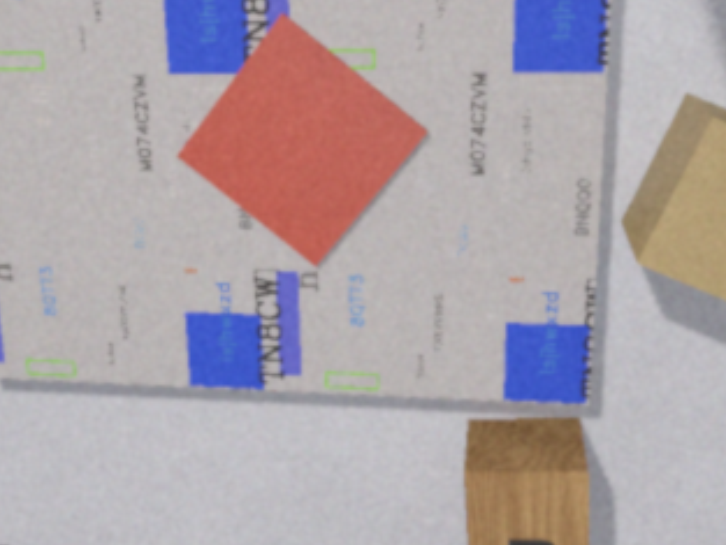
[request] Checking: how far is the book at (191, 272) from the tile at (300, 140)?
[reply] It's about 0.053 m.
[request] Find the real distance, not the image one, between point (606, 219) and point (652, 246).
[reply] Approximately 0.041 m.
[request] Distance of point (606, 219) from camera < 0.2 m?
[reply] no
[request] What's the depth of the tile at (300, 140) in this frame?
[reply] Approximately 0.293 m.
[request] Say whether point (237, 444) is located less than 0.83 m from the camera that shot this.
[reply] yes
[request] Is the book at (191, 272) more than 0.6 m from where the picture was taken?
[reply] no
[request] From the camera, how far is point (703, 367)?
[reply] Roughly 0.317 m.
